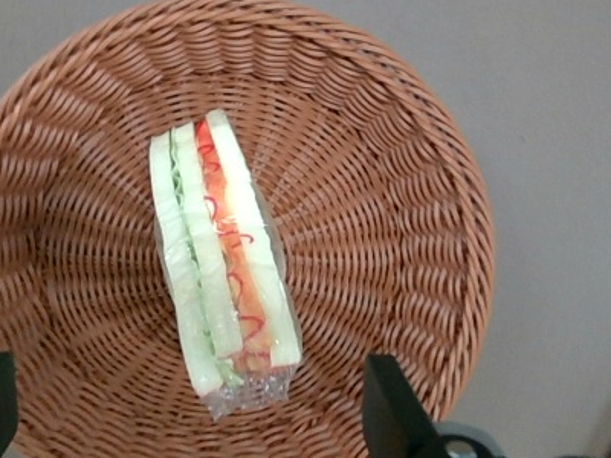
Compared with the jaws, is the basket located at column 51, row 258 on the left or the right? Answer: For the basket located at column 51, row 258, it's left.
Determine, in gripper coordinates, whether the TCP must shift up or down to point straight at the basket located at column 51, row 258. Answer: You'd move down.
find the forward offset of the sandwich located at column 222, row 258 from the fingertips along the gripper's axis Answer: That'd be 106mm.
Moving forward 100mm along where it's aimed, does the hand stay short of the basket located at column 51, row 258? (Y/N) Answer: Y
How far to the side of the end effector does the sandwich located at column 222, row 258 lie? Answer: 6mm to the right.
